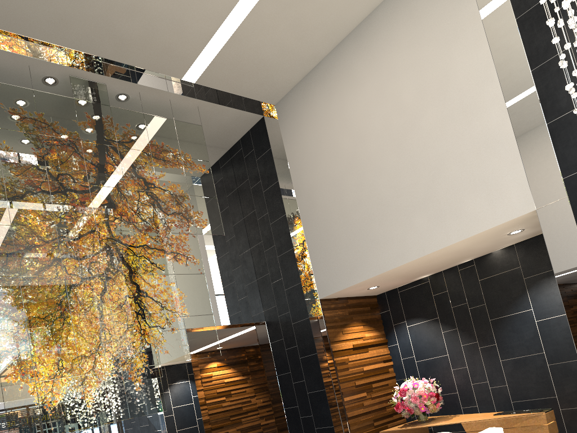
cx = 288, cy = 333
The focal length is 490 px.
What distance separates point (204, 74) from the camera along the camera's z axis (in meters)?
6.52

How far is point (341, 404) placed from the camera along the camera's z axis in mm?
7055

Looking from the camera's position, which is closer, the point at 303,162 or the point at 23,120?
the point at 23,120

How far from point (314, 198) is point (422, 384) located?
10.1 feet

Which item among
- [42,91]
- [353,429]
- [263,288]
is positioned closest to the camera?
[42,91]

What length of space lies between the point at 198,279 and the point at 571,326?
14.3ft

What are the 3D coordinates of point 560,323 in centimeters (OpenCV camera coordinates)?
(331, -11, 592)

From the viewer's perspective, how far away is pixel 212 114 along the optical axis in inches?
294

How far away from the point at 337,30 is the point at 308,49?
44 centimetres

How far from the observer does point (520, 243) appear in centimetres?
619

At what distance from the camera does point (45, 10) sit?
503 centimetres

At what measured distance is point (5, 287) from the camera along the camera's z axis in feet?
16.5

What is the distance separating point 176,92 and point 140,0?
1.61 meters

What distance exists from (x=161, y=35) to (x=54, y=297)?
130 inches

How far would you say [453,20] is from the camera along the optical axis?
5252 mm

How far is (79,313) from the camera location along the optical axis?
5417 mm

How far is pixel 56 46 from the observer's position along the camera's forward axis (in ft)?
18.1

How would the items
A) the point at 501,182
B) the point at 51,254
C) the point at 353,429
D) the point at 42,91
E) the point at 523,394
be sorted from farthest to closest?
the point at 353,429 > the point at 523,394 > the point at 42,91 > the point at 51,254 > the point at 501,182

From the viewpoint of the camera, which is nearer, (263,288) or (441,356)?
(441,356)

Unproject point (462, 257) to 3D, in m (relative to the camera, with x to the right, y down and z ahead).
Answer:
(2.30, -1.00, 6.40)

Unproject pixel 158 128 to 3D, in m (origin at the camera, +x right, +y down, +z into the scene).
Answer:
(-1.78, -2.80, 6.63)

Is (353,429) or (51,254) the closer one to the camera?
(51,254)

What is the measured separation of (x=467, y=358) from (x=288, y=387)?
2807mm
